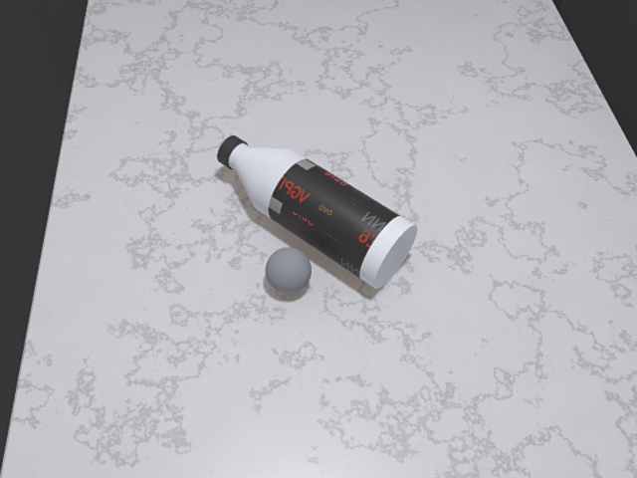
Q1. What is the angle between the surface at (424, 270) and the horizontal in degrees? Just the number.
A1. 0

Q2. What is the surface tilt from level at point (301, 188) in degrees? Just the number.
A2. 26

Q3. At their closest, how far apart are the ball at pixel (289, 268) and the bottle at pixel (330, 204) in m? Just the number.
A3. 0.013

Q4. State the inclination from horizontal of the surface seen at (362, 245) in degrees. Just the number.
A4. 48

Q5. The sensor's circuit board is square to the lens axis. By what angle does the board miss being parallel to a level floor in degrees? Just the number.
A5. 38

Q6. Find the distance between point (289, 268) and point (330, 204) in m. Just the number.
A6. 0.065

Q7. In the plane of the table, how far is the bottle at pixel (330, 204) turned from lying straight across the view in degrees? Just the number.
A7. 38

